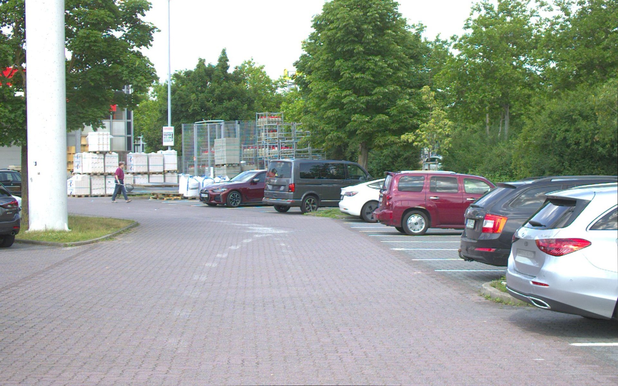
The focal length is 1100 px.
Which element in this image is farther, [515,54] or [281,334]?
[515,54]

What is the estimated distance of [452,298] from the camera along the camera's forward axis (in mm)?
13622

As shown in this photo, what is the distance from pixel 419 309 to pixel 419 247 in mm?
10079

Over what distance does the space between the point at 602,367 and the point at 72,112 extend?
1928 centimetres

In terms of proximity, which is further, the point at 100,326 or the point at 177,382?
the point at 100,326

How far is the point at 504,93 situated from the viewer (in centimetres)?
7033

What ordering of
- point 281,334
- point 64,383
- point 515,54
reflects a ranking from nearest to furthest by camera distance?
point 64,383, point 281,334, point 515,54

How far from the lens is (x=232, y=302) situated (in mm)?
13052

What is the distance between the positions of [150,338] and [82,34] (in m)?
21.0

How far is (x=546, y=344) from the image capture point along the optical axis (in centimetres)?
1008

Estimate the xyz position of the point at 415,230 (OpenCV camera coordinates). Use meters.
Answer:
(2.63, 1.00, 26.64)

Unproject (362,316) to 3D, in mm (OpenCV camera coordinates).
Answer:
(598, 1370, 11907)

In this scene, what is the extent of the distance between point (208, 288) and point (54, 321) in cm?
391

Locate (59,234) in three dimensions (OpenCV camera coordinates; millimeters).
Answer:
(-5499, 1015, 24540)

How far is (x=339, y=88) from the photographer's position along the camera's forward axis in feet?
156

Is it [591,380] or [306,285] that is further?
[306,285]

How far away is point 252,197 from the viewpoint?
43.6 meters

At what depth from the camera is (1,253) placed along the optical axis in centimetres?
2138

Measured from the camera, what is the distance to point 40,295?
13.7 m

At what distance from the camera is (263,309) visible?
40.9 feet

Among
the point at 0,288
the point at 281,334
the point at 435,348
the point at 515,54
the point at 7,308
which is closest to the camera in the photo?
the point at 435,348

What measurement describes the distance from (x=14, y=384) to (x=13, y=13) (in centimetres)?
2202

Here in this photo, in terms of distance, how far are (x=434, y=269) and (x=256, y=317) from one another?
21.2ft
